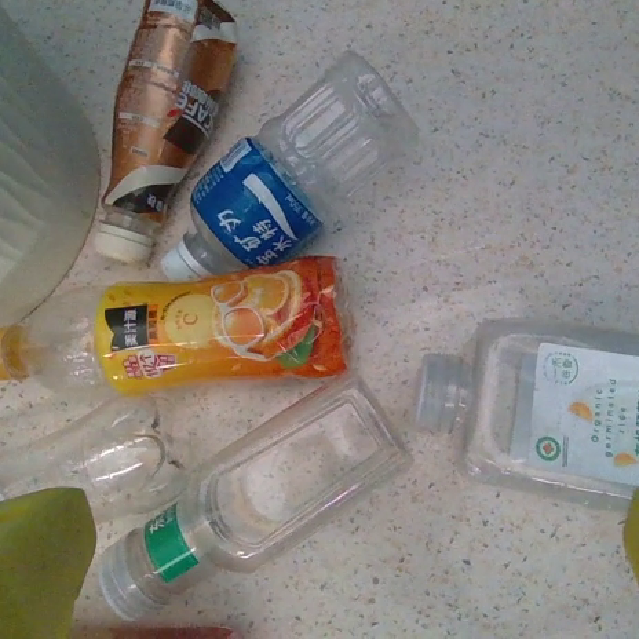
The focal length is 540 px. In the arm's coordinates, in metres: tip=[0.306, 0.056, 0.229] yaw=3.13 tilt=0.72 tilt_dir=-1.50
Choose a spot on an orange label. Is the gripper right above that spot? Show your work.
Orange label: pixel (269, 321)
Where the gripper would land: (379, 478)
Offset right in the picture: about -0.053 m
Offset up in the picture: about 0.073 m
Picture right, in the arm's axes = (cos(yaw), sin(yaw)) = (cos(3.13), sin(3.13)) = (-1.000, 0.012)
Picture up, in the arm's axes = (-sin(yaw), cos(yaw)) = (-0.012, -1.000)
Move = offset right * picture right + offset up * picture up = -0.053 * (-1.000, 0.012) + 0.073 * (-0.012, -1.000) = (0.052, -0.074) m
Goal = tip + move = (0.306, 0.056) + (0.052, -0.074) = (0.358, -0.018) m
Length of the move = sqrt(0.052^2 + (-0.074)^2) = 0.090 m
Lined up (within 0.02 m)? 0.090 >= 0.02, so no
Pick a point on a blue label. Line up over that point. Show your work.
Blue label: pixel (241, 198)
Where the gripper would land: (379, 478)
Offset right in the picture: about -0.070 m
Offset up in the picture: about 0.139 m
Picture right, in the arm's axes = (cos(yaw), sin(yaw)) = (cos(3.13), sin(3.13)) = (-1.000, 0.012)
Picture up, in the arm's axes = (-sin(yaw), cos(yaw)) = (-0.012, -1.000)
Move = offset right * picture right + offset up * picture up = -0.070 * (-1.000, 0.012) + 0.139 * (-0.012, -1.000) = (0.068, -0.140) m
Goal = tip + move = (0.306, 0.056) + (0.068, -0.140) = (0.374, -0.084) m
Length of the move = sqrt(0.068^2 + (-0.140)^2) = 0.156 m
Lined up already (within 0.02 m)? 0.156 >= 0.02, so no
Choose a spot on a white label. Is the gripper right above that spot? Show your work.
White label: pixel (627, 419)
Where the gripper would land: (379, 478)
Offset right in the picture: about 0.116 m
Offset up in the picture: about 0.025 m
Picture right, in the arm's axes = (cos(yaw), sin(yaw)) = (cos(3.13), sin(3.13)) = (-1.000, 0.012)
Picture up, in the arm's axes = (-sin(yaw), cos(yaw)) = (-0.012, -1.000)
Move = offset right * picture right + offset up * picture up = 0.116 * (-1.000, 0.012) + 0.025 * (-0.012, -1.000) = (-0.116, -0.024) m
Goal = tip + move = (0.306, 0.056) + (-0.116, -0.024) = (0.190, 0.032) m
Length of the move = sqrt((-0.116)^2 + (-0.024)^2) = 0.118 m
Lined up (within 0.02 m)? 0.118 >= 0.02, so no
